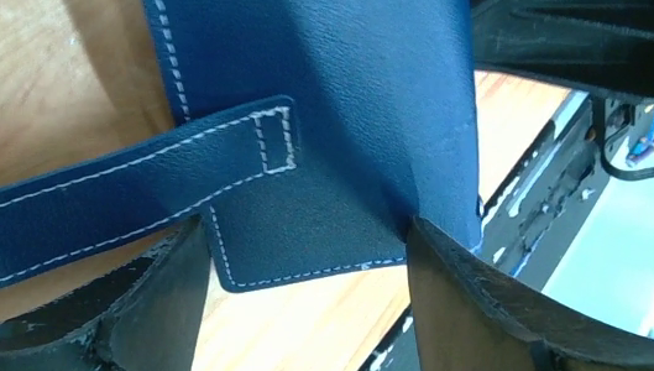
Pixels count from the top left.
Depth to the point at (627, 10), please. In centimeters, please.
15.8 cm
The point at (491, 315) closer than the point at (559, 177)?
Yep
How far off is the point at (282, 308) from the point at (627, 10) (centimeters)?
14.5 cm
Work out how far the point at (46, 83) is from the camera's viewpoint. In centimeters, please.
11.2 cm
From this vantage point, how far off is the point at (255, 179) (centimeters)?
13.1 cm
